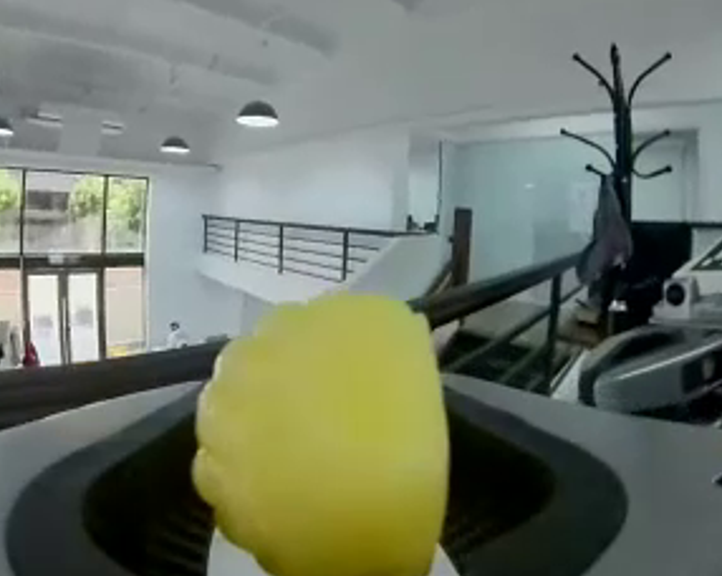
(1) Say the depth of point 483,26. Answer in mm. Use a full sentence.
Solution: Point 483,26 lies at roughly 3477 millimeters from the camera.
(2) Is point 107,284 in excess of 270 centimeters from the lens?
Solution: Yes.
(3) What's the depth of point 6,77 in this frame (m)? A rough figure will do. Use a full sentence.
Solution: From where the picture was taken, point 6,77 is about 3.73 meters away.
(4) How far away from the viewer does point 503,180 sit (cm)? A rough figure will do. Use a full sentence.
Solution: The estimated depth of point 503,180 from the camera is 497 centimeters.
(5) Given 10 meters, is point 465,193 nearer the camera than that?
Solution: Yes.
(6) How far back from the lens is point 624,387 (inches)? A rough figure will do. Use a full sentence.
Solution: From the viewpoint of this photo, point 624,387 is 8 inches away.
